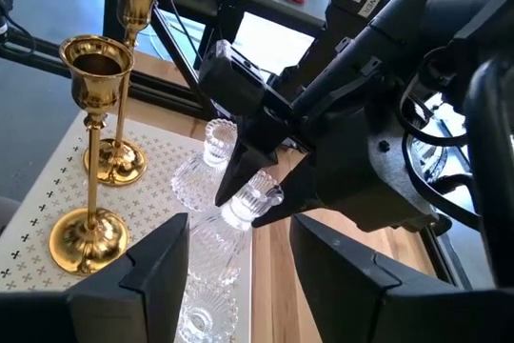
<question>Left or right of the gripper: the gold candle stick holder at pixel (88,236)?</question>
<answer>Left</answer>
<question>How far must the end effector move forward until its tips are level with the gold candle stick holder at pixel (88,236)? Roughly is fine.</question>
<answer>5 in</answer>
